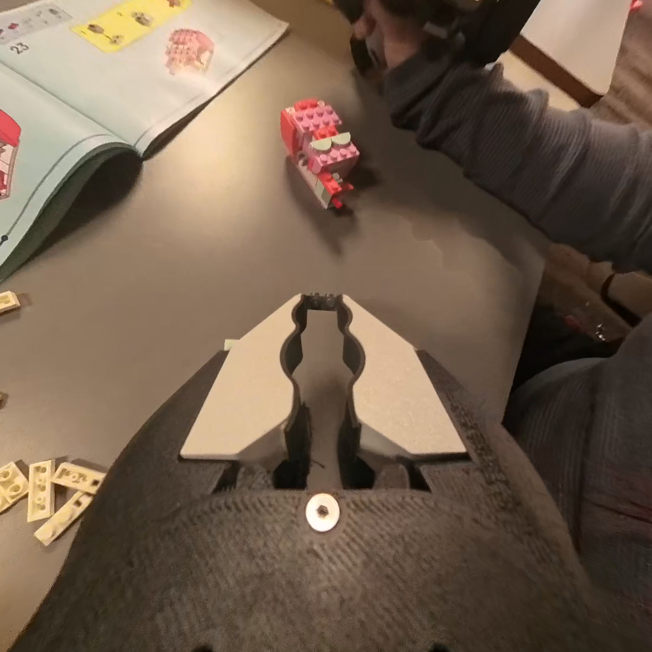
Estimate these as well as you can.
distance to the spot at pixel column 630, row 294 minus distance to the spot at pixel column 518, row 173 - 0.153 meters
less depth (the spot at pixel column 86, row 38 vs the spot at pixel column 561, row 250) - The spot at pixel column 86, row 38
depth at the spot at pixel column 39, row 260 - 0.152 meters
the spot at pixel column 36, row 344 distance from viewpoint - 0.142 meters
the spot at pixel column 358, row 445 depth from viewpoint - 0.074 meters
